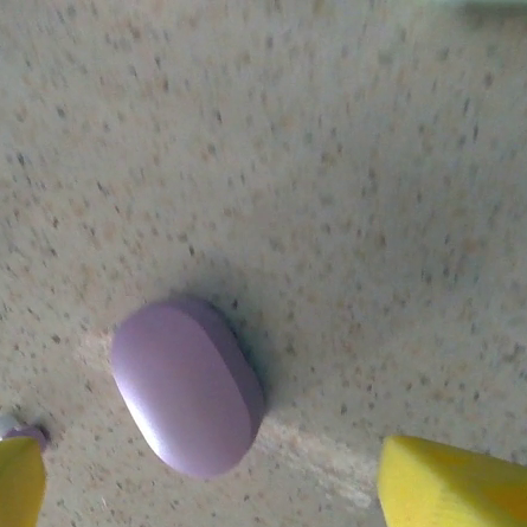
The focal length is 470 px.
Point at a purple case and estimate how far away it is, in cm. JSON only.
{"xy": [187, 384], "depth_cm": 14.5}
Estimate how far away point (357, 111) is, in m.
0.137
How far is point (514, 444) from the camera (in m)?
0.136
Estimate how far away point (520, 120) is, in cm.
12.3
